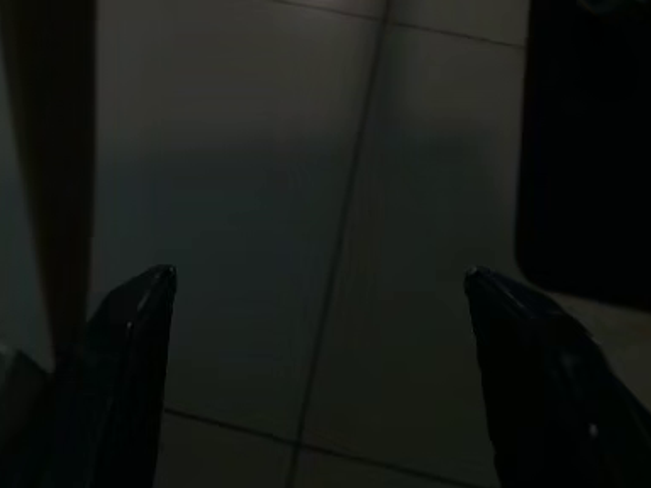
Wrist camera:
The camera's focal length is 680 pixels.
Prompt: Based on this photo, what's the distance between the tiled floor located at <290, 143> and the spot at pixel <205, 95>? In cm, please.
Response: About 13.0 centimetres.

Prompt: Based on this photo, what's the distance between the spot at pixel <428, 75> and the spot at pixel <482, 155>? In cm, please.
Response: About 13.5 centimetres.

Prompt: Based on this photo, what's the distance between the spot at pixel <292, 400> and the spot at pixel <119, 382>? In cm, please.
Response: About 64.8 centimetres.

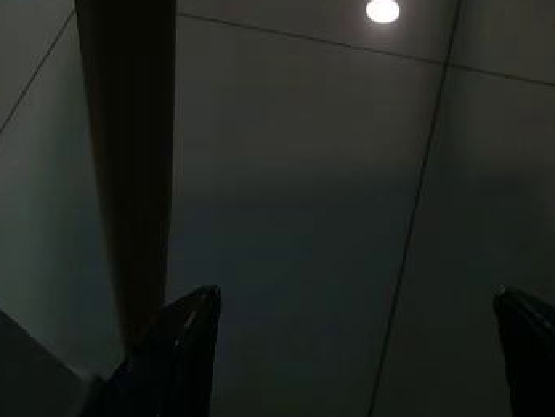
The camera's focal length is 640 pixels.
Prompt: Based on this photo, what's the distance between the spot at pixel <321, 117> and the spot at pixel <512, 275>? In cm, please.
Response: About 33.1 centimetres.

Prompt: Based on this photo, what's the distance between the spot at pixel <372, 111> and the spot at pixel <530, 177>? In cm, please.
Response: About 23.0 centimetres.

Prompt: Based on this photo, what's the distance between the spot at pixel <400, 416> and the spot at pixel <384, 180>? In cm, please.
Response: About 30.7 centimetres.

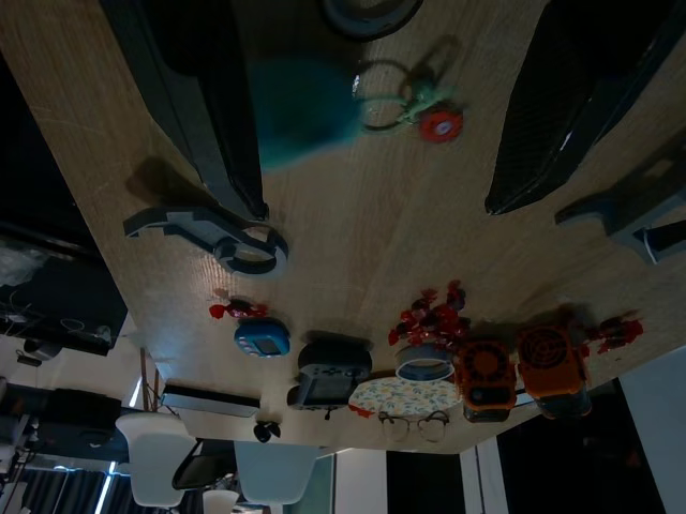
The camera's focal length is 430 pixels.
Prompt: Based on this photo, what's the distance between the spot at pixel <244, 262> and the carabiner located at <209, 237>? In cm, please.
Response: About 4.9 centimetres.

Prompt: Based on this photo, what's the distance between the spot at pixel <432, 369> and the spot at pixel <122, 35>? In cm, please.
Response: About 55.3 centimetres.

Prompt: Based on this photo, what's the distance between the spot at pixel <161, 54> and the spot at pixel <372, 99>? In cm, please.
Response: About 20.1 centimetres.

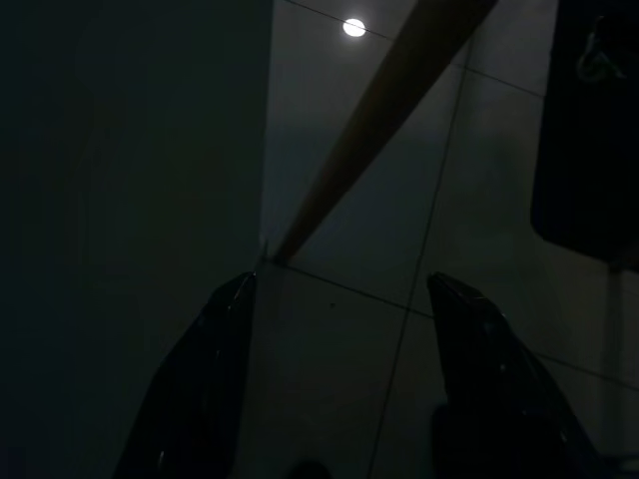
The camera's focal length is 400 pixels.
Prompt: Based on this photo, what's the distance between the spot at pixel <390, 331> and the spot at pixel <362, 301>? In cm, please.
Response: About 6.9 centimetres.

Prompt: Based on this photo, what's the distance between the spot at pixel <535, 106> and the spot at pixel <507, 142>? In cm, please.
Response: About 13.0 centimetres.

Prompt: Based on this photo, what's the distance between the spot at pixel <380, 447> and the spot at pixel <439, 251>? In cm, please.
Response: About 35.2 centimetres.

